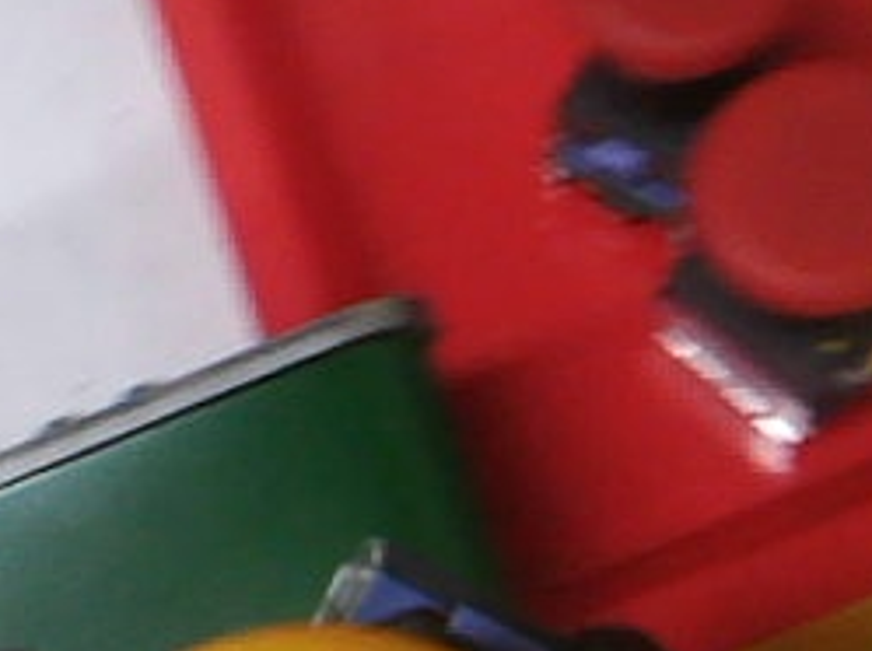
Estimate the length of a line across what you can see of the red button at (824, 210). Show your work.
Actual size ~ 3.8 cm
Endpoints: (824, 61), (824, 313)
Apparent size = 313 - 61 = 252 px
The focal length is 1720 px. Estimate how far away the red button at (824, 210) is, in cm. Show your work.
Depth = focal length * actual size / apparent size = 1720 * 3.8 / 252 = 25.9 cm
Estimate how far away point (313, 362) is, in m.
0.26
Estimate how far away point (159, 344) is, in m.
0.34
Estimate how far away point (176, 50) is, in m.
0.32
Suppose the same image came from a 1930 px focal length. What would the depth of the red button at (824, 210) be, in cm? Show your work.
Depth = focal length * actual size / apparent size = 1930 * 3.8 / 252 = 29.1 cm
